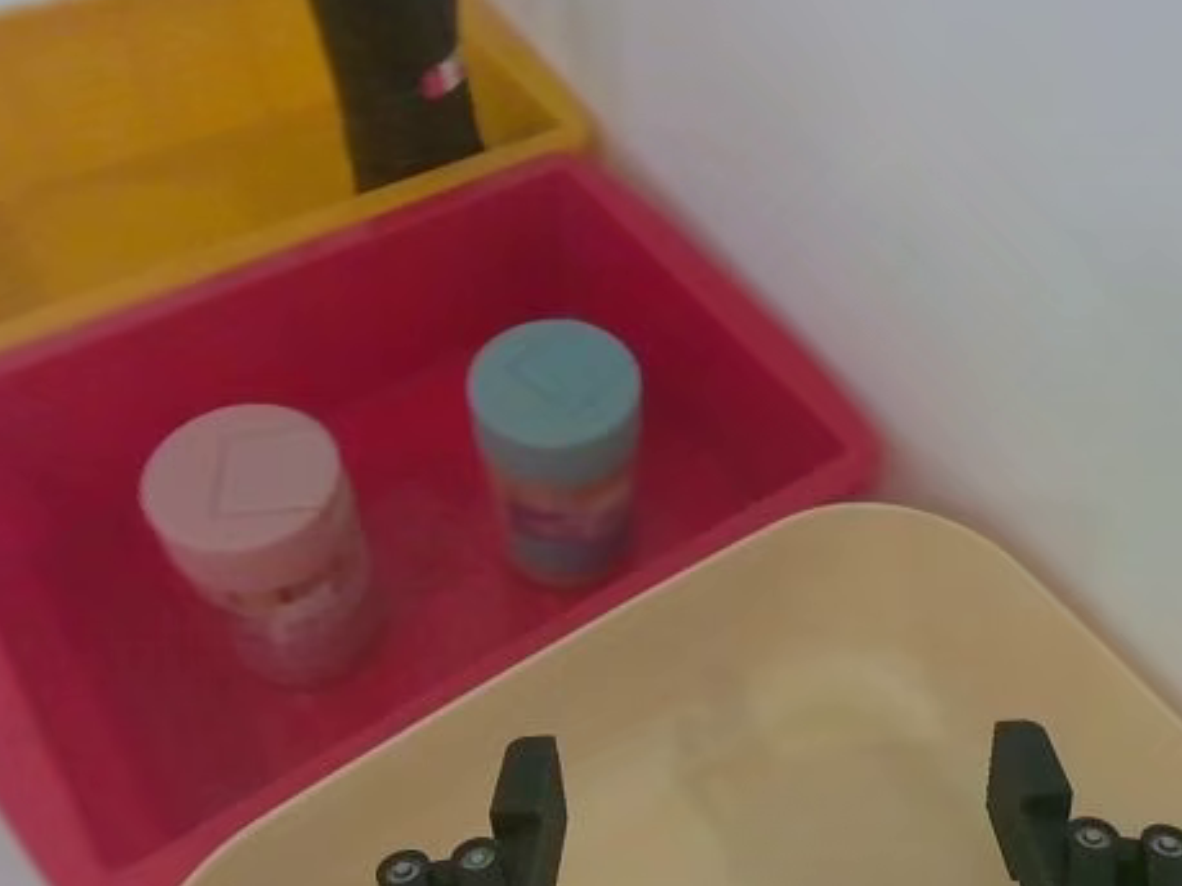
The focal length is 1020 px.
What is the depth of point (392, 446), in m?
0.37
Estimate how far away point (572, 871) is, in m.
0.30
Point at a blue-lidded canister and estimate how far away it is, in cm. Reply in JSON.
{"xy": [557, 379], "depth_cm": 28.9}
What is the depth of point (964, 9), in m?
0.23
